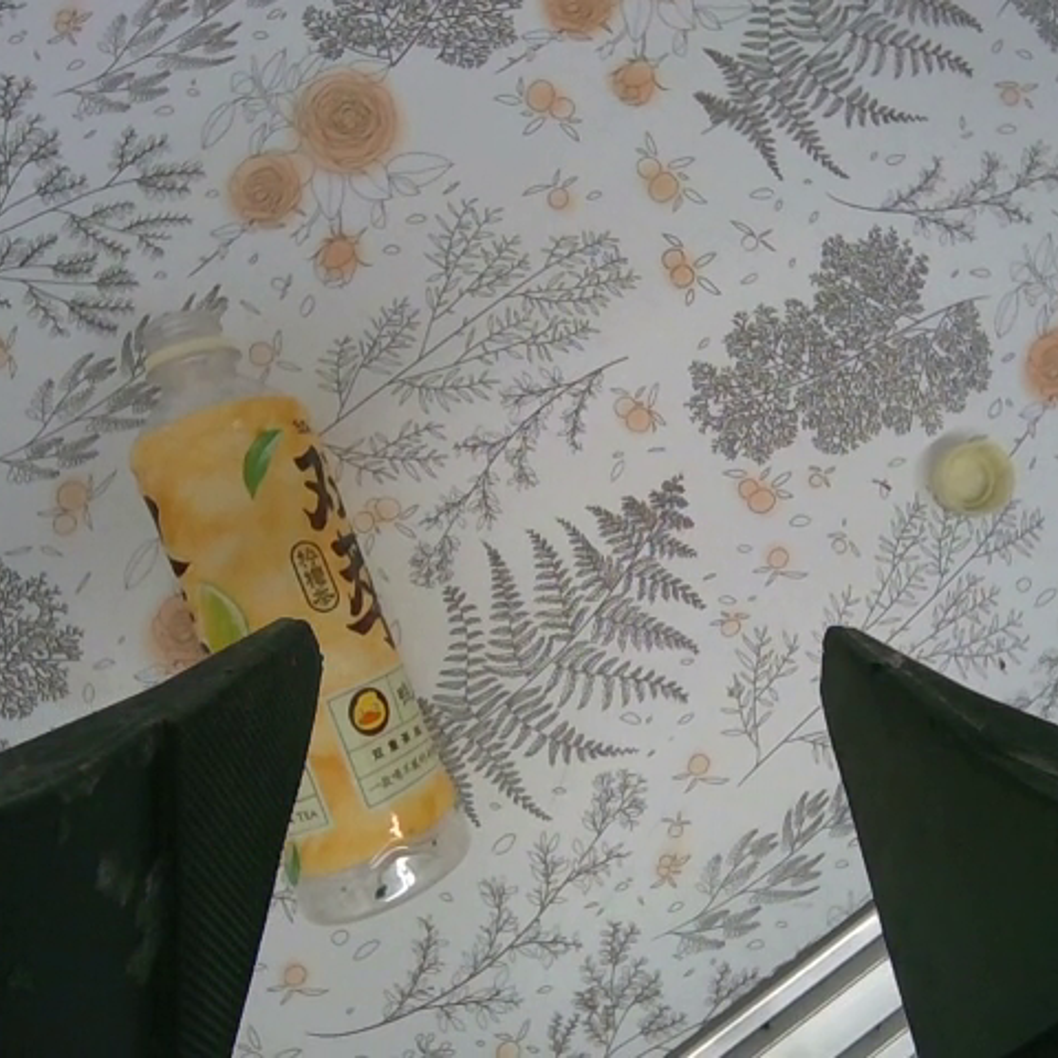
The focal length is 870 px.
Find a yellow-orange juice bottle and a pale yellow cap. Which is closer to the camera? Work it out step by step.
Yellow-orange juice bottle: pixel (276, 525), depth ≈ 27.8 cm
Pale yellow cap: pixel (968, 472), depth ≈ 35.9 cm
Depths: 27.8 < 35.9
Closer to the camera: yellow-orange juice bottle
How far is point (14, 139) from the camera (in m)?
0.33
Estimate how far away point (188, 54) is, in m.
0.33
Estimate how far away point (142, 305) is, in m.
0.33
